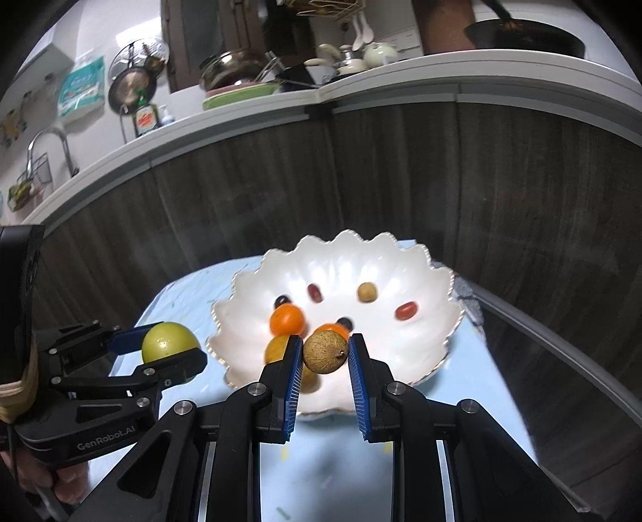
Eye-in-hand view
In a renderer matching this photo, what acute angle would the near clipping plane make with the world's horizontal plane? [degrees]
58°
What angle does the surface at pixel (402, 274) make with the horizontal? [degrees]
50°
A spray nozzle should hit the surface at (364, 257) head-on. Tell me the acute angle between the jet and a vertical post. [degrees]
50°
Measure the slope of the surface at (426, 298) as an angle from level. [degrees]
54°
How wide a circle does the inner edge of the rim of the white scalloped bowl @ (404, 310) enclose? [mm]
271 millimeters
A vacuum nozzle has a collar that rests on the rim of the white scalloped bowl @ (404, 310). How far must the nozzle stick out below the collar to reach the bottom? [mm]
60 millimeters
